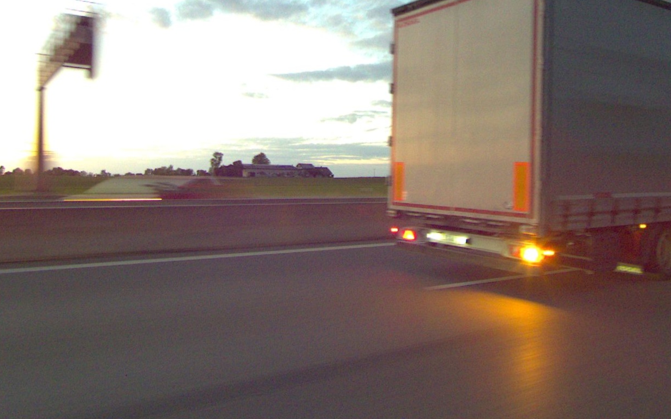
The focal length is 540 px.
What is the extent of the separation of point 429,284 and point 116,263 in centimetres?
469

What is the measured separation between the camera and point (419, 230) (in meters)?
6.15

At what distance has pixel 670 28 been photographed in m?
8.34

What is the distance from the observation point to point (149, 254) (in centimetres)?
909

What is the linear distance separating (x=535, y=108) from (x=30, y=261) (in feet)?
24.5

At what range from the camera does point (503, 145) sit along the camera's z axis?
613cm

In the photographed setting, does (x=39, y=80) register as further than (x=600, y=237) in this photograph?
Yes

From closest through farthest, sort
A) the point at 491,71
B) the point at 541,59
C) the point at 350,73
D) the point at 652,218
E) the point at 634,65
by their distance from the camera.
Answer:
the point at 491,71
the point at 541,59
the point at 350,73
the point at 634,65
the point at 652,218

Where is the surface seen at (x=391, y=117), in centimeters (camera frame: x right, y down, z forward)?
(64, -103, 634)

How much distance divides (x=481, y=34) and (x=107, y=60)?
669 inches

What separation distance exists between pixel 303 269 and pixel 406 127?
2.71m

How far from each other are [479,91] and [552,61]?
1467 mm

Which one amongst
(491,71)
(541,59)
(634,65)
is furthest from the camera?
(634,65)

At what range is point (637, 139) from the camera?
7.97m

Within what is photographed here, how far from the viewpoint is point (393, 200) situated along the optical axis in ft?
20.8

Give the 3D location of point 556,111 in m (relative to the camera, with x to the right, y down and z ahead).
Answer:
(2.63, -1.15, 6.81)

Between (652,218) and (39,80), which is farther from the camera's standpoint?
(39,80)

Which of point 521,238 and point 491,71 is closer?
point 491,71

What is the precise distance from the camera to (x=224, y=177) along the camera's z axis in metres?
16.6

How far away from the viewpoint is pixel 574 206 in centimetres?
695

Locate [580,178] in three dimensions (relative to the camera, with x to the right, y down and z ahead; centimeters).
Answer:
(303, -38, 715)

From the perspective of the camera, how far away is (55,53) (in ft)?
68.7

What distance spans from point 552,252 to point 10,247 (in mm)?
7726
